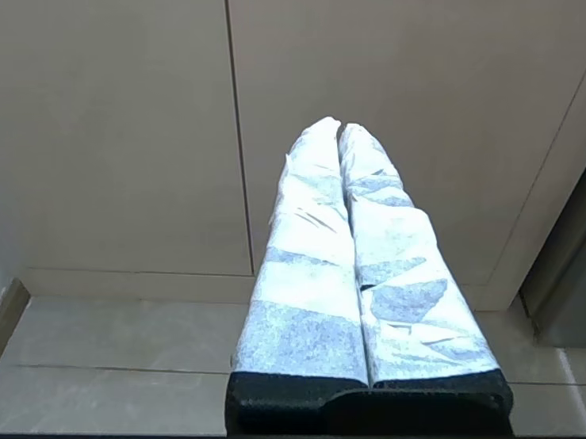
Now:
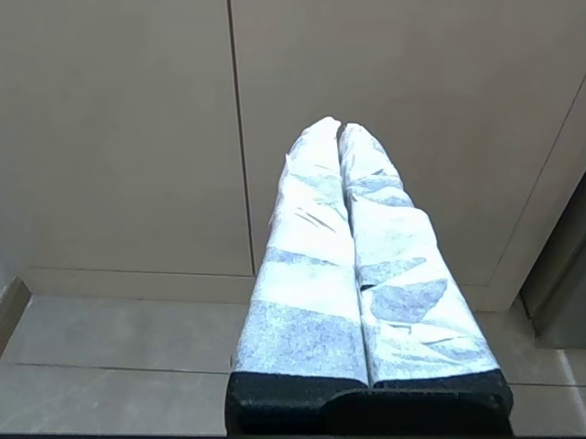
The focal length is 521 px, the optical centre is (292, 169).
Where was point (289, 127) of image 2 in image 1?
[286, 127]
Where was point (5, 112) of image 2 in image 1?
[2, 113]
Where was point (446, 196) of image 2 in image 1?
[446, 195]
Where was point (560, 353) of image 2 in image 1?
[559, 351]
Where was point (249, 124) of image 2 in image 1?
[247, 124]
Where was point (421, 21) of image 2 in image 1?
[419, 20]
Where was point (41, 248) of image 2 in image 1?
[40, 249]
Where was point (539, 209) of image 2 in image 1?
[538, 208]
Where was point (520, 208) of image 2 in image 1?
[519, 206]
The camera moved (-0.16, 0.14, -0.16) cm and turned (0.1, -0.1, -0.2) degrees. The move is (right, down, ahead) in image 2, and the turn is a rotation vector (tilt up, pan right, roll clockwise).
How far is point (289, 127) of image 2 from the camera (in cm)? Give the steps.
In image 1: (286, 127)
Lens distortion: small
Without the rotation = (286, 127) rotated by (-0.1, 0.1, 0.2) degrees = (287, 128)
Parallax in x = 287 - 289 = -2 px, too small to triangulate
Estimated depth ≈ 73.5 cm
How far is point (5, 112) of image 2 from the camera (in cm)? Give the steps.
In image 1: (2, 113)
Lens distortion: small
Without the rotation = (2, 113) rotated by (-0.1, 0.1, 0.2) degrees = (3, 113)
Parallax in x = 3 - 5 = -2 px, too small to triangulate
Estimated depth ≈ 71.8 cm
